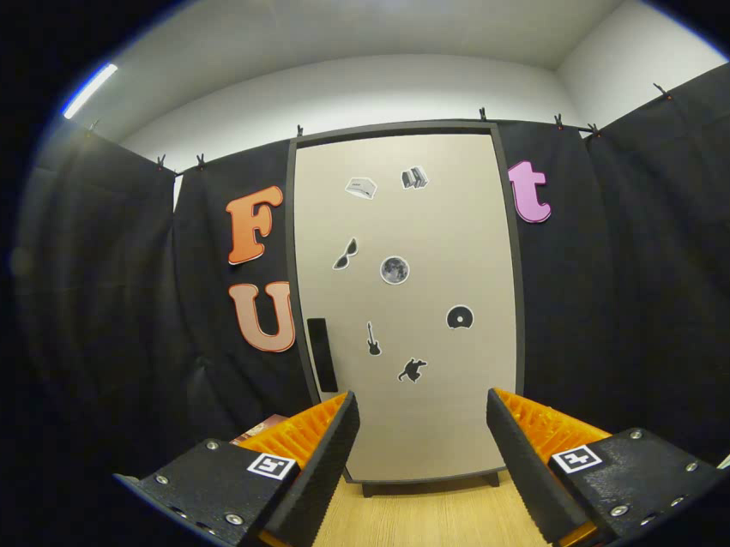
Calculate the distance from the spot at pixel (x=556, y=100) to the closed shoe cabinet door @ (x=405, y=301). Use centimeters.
approximately 187.1cm
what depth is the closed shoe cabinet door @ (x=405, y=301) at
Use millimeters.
approximately 455mm
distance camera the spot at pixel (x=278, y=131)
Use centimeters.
approximately 125.2cm
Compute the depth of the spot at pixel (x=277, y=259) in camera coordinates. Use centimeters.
approximately 105.0cm
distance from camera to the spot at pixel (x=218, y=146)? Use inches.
approximately 49.3in
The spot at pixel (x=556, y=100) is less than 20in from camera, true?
nope
